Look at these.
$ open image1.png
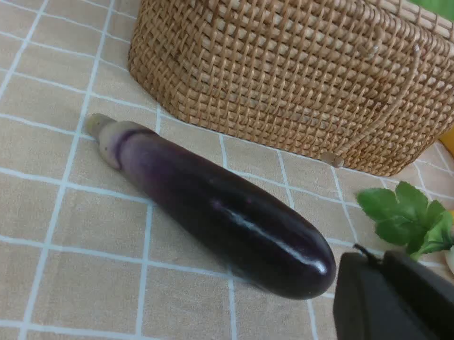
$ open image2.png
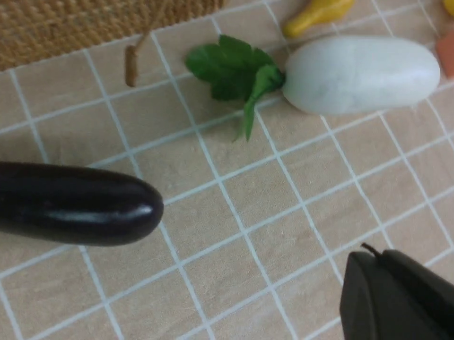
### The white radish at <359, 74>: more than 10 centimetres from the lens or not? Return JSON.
{"estimate": true}

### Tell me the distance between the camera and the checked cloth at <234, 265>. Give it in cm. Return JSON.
{"estimate_cm": 27.5}

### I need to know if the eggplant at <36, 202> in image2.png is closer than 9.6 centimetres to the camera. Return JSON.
{"estimate": false}

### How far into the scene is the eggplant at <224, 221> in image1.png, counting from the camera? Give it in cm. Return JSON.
{"estimate_cm": 20.7}

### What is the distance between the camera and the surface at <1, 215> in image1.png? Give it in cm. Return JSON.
{"estimate_cm": 20.6}

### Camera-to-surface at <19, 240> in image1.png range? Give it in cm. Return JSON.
{"estimate_cm": 20.1}

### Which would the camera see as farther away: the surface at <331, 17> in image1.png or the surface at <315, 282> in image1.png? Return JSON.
{"estimate": "surface at <331, 17> in image1.png"}

